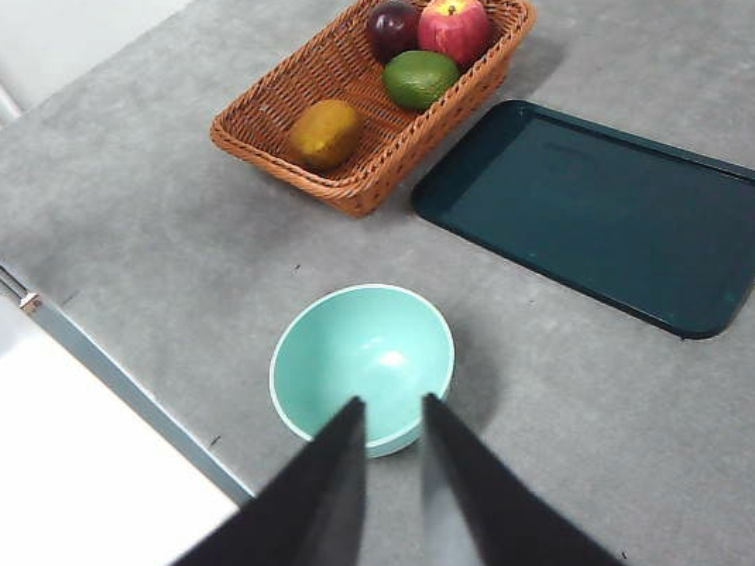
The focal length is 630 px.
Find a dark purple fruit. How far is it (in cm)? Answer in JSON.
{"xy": [393, 26], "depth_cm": 61.8}
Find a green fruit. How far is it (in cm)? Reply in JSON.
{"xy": [421, 75], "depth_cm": 57.2}
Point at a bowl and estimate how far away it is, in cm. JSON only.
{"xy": [361, 363], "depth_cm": 45.2}
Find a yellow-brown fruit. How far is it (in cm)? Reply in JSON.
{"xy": [326, 134], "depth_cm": 55.7}
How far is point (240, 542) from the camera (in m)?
0.07
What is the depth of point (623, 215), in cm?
49.8
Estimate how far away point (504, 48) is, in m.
0.56
